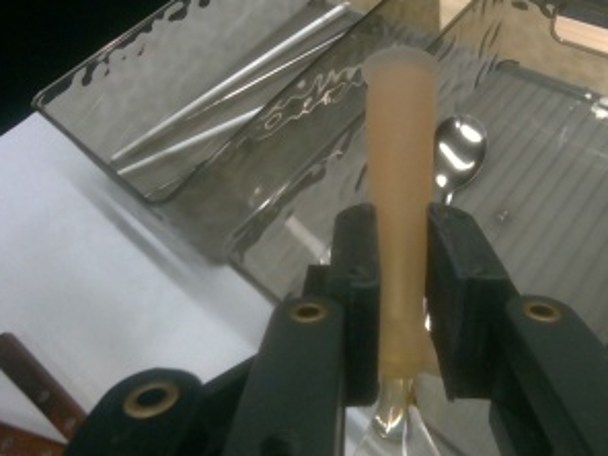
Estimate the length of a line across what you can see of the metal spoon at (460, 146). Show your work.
Physical span ≈ 4.6 cm
Edges: (460, 116), (460, 187)
Span in pixels = 187 - 116 = 71 px
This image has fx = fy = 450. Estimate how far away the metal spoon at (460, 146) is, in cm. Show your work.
Distance from the camera = focal length * physical span / span in pixels = 450 * 4.6 / 71 = 29.2 cm
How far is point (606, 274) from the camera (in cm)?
24.5
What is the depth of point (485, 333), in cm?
7.4
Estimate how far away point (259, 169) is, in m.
0.270
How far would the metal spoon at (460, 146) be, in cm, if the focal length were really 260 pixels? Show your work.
Distance from the camera = focal length * physical span / span in pixels = 260 * 4.6 / 71 = 16.8 cm
